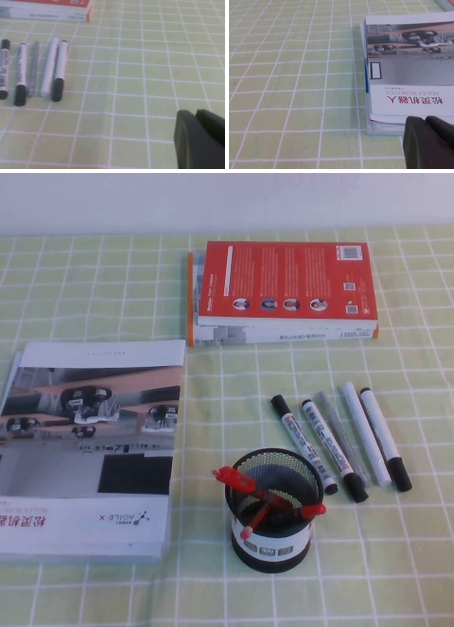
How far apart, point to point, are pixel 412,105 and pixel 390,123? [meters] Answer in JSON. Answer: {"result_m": 0.037}
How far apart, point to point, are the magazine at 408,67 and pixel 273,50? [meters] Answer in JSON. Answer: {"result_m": 0.278}
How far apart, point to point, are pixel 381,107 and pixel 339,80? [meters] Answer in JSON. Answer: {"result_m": 0.108}
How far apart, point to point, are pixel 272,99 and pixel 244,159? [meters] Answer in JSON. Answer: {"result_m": 0.103}
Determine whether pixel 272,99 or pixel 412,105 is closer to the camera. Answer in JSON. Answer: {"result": "pixel 412,105"}
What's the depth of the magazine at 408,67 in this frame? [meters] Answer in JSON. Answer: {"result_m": 0.324}
